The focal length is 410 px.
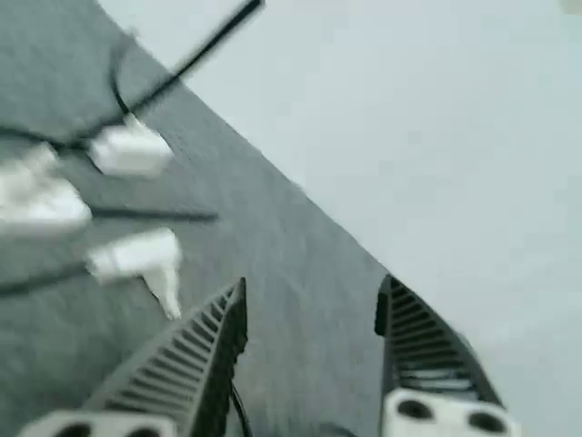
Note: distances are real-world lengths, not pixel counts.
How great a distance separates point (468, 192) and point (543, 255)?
0.194 meters

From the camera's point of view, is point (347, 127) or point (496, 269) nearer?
point (347, 127)

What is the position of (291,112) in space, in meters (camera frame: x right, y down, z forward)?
(0.003, -0.125, 0.477)

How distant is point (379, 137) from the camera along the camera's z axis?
1.645 ft

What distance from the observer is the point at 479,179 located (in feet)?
1.793

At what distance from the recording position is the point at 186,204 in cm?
34.3

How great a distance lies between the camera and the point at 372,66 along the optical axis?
1.474 feet

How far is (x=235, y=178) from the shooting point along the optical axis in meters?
0.426

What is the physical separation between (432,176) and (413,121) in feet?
0.284

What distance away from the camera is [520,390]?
2.236 feet

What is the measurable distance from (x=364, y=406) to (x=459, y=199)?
1.017 ft

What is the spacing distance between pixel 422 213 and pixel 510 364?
358 millimetres

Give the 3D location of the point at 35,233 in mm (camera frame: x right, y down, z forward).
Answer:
(-140, 8, 226)

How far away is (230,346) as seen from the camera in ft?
0.343

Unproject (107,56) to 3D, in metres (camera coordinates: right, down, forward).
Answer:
(-0.161, -0.144, 0.365)

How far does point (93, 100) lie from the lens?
1.051 ft

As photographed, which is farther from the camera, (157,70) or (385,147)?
(385,147)

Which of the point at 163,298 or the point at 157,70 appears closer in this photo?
the point at 163,298

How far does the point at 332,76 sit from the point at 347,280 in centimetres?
24.4

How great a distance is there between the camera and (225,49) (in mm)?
432

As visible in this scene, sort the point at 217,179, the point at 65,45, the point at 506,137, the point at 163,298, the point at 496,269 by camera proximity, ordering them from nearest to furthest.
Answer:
the point at 163,298 → the point at 65,45 → the point at 217,179 → the point at 506,137 → the point at 496,269

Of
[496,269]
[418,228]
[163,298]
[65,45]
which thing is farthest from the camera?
[496,269]

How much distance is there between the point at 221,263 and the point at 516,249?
49.6 centimetres
